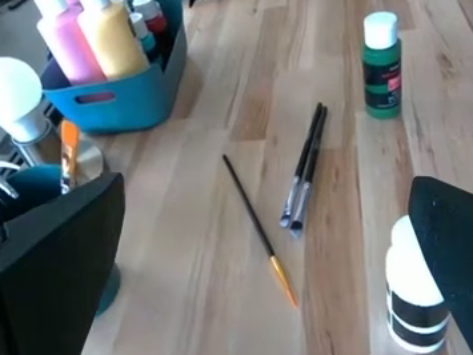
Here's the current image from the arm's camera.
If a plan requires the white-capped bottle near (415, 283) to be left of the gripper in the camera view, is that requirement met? No.
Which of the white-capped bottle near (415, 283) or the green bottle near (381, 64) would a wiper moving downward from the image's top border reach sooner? The green bottle.
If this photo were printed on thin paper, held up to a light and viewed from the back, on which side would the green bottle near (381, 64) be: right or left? Left.
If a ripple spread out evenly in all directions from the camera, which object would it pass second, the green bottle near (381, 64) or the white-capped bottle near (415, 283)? The green bottle.
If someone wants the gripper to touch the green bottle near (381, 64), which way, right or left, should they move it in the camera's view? Right.
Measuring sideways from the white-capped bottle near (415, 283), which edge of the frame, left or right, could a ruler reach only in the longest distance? Left.
